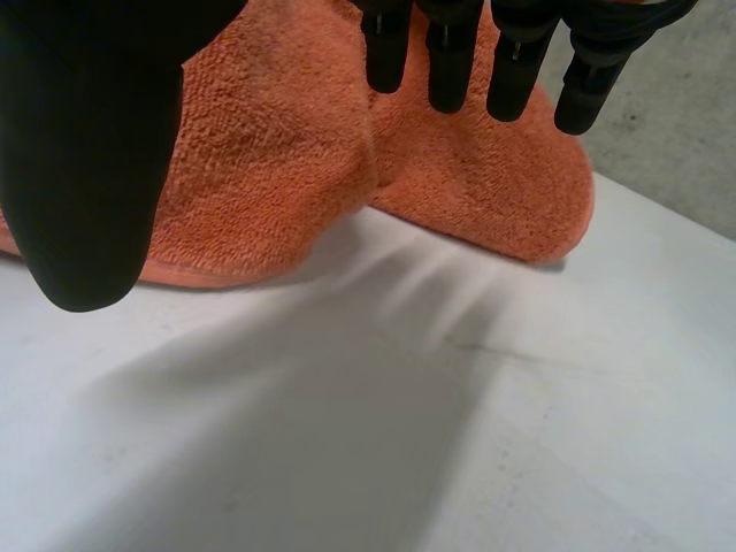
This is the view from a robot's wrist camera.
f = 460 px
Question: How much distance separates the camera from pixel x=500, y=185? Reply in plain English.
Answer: The range from the camera to pixel x=500, y=185 is 25.5 cm.

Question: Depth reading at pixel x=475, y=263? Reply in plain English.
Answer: In camera coordinates, pixel x=475, y=263 has a depth of 26.3 cm.

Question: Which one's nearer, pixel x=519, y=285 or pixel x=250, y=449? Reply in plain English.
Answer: Of pixel x=519, y=285 and pixel x=250, y=449, the one in front from the camera's view is pixel x=250, y=449.

